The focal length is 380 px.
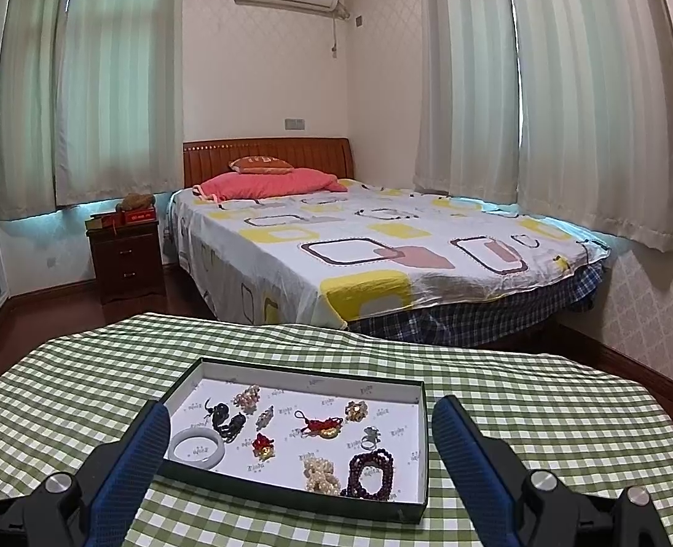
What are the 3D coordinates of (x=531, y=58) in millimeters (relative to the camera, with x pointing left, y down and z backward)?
(-979, -1067, -1454)

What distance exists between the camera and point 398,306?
81.1cm

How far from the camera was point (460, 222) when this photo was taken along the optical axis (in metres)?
1.491

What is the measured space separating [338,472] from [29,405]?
0.480 metres

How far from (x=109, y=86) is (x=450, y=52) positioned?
213.1cm

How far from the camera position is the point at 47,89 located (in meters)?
1.663

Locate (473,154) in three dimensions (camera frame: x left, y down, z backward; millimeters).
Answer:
(-765, -663, -1922)

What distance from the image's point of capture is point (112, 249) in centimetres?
197.9

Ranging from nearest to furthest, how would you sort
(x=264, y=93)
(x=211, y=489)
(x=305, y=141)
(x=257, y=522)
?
(x=257, y=522), (x=211, y=489), (x=264, y=93), (x=305, y=141)

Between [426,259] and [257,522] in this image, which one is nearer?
[257,522]

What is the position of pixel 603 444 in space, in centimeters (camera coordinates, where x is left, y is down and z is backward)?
(-37.3, 21.7, -37.9)

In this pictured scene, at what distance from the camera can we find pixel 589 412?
0.447 m

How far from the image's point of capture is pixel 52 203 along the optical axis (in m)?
1.884

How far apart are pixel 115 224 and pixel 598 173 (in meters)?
2.550

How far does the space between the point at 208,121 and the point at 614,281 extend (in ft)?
8.792

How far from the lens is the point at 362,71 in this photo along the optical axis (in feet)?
8.974

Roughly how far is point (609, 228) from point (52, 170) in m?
3.071

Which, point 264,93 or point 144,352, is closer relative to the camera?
point 144,352

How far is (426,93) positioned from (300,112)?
1.133m

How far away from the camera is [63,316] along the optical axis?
1.850 meters

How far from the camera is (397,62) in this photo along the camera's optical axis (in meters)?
2.390

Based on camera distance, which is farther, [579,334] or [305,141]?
[305,141]

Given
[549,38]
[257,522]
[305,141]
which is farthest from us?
[305,141]
